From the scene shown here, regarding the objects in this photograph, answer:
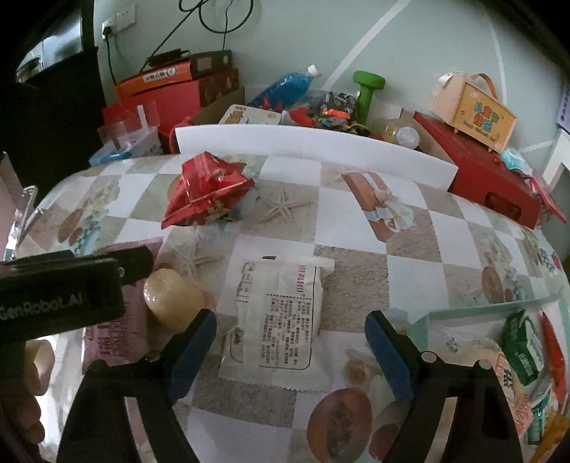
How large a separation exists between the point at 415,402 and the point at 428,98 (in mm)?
621

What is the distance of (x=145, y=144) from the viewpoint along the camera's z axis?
0.324 meters

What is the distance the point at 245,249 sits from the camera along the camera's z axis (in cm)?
16.6

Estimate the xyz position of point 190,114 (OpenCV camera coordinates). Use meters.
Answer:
(-0.187, -0.258, 0.327)

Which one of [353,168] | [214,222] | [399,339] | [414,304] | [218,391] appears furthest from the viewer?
[353,168]

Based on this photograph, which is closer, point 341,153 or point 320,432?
point 320,432

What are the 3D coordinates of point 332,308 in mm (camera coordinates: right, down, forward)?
(30, 39, 143)

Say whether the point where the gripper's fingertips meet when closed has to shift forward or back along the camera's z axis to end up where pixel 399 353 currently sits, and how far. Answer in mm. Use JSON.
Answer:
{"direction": "back", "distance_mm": 56}

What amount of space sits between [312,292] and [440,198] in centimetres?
21.3

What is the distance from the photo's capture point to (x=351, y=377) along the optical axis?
11.6cm

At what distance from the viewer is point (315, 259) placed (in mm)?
147

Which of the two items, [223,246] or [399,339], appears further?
[223,246]

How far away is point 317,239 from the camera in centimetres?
17.4

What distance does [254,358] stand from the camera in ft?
0.372

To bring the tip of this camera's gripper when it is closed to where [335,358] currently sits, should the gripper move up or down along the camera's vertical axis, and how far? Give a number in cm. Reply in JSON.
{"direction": "down", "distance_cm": 3.1}

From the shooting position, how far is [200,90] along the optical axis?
0.973 feet

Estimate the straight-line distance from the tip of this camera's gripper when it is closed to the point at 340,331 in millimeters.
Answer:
37

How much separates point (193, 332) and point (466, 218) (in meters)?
0.294

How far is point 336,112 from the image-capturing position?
0.375 meters

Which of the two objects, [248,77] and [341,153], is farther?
[248,77]

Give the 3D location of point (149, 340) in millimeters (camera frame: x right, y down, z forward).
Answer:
(-95, 61, 119)

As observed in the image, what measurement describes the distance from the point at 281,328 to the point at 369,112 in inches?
21.17

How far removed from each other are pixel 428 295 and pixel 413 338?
4.9 cm

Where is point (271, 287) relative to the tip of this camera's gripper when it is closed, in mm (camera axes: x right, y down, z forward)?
(-11, -14, 2)

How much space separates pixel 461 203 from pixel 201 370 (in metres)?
0.327

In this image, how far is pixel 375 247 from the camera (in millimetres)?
172

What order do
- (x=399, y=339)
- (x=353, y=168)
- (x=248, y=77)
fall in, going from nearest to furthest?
(x=399, y=339), (x=353, y=168), (x=248, y=77)
